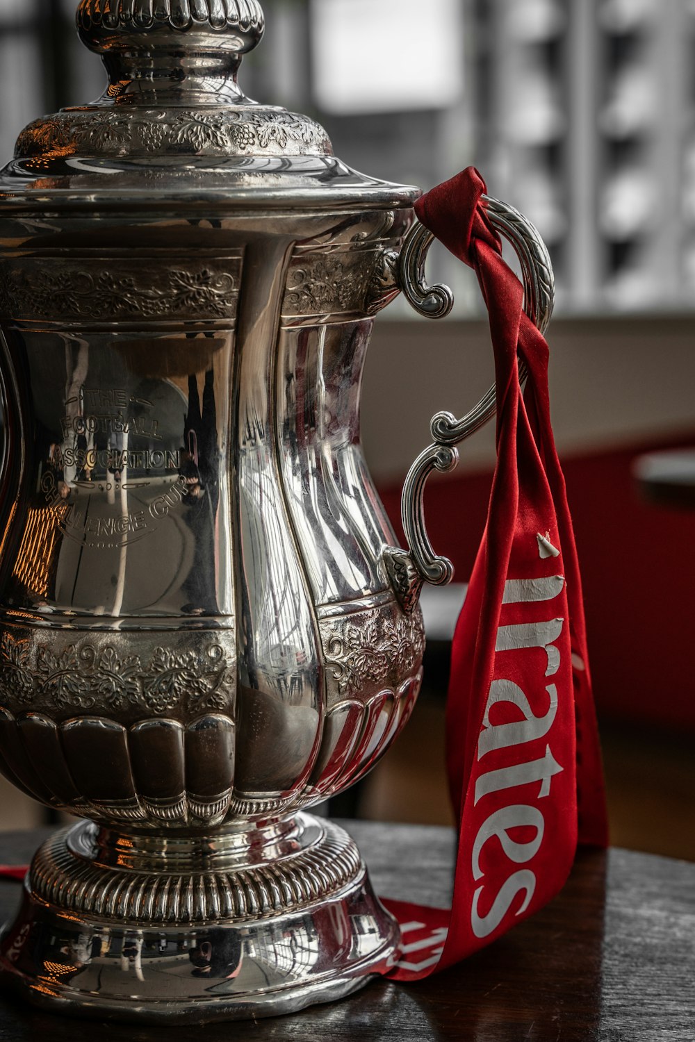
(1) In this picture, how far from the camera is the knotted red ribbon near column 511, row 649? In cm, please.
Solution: 101.7cm
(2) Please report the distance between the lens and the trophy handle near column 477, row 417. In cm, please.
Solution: 100.1cm
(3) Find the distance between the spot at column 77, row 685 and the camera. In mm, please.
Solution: 961mm
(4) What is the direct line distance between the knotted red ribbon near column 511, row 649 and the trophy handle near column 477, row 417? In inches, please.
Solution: 4.6in
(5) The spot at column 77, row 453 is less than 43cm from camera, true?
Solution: No
